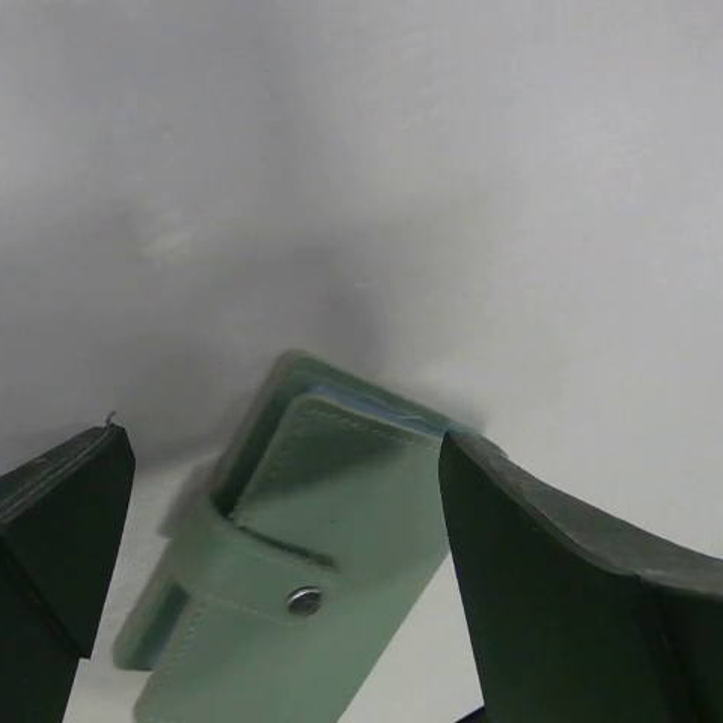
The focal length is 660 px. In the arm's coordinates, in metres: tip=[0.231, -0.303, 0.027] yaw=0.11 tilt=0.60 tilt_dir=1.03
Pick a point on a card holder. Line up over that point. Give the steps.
Card holder: at (309, 546)
Going straight down, the gripper lands at: (270, 425)
Gap right in the image ~ 0.008 m
Gap up in the image ~ -0.035 m
Image right, in the arm's axes = (cos(yaw), sin(yaw)) = (cos(0.11), sin(0.11)) = (0.994, 0.110)
Image up, in the arm's axes = (-sin(yaw), cos(yaw)) = (-0.110, 0.994)
Move = gap right * image right + gap up * image up = 0.008 * (0.994, 0.110) + (-0.035) * (-0.110, 0.994) = (0.012, -0.034) m
Target = tip + move = (0.231, -0.303) + (0.012, -0.034) = (0.243, -0.337) m
Distance to move = sqrt(0.012**2 + (-0.034)**2) = 0.036 m
Lined up already (within 0.02 m)? 0.036 >= 0.02, so no
